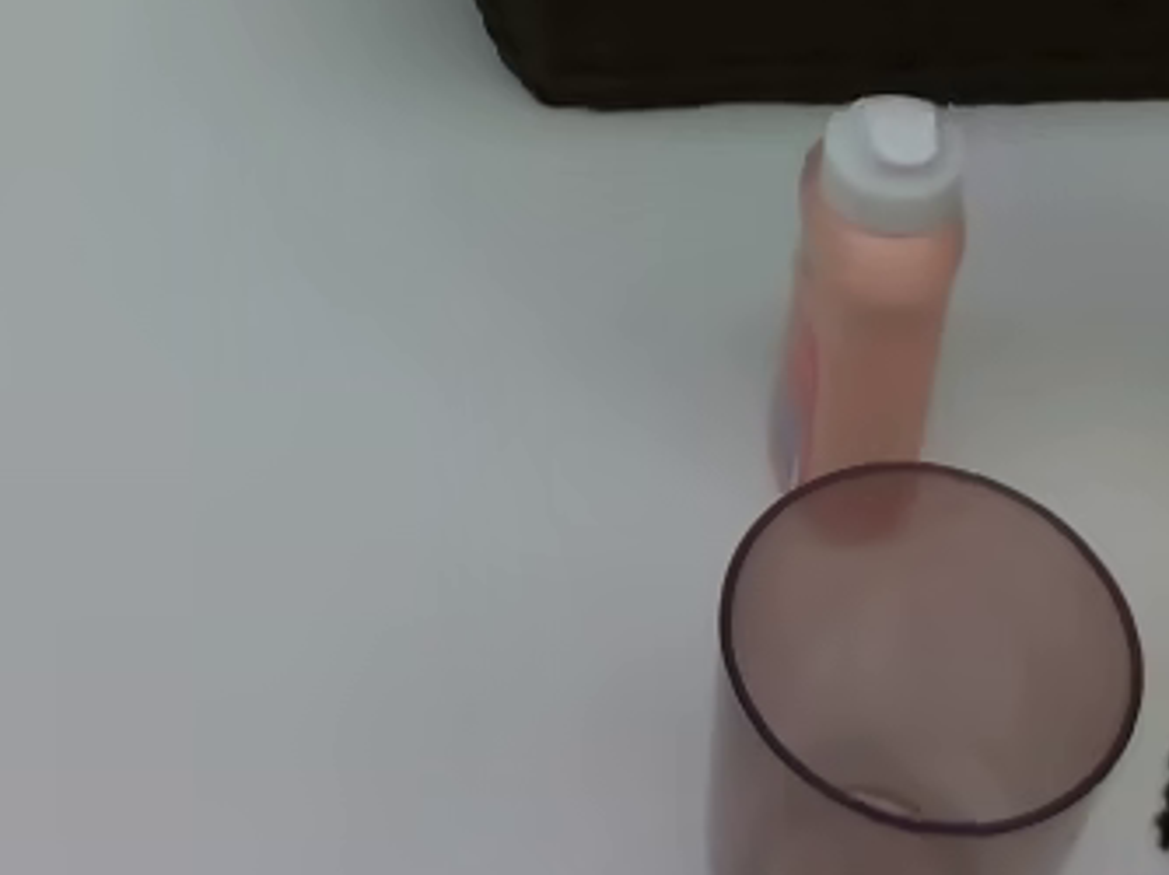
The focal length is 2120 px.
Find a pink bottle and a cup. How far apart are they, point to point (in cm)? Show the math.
Pink bottle: pixel (880, 197), depth ≈ 41.6 cm
Cup: pixel (925, 638), depth ≈ 41.2 cm
Gap across the image ≈ 8.5 cm
Depth gap = 41.6 − 41.2 = 0.4 cm
Straight-line distance = √(gap across the image² + depth gap²) = √(8.5² + 0.4²) = 8.5 cm
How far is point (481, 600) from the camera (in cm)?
47.9
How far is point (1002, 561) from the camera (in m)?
0.39
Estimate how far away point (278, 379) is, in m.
0.52
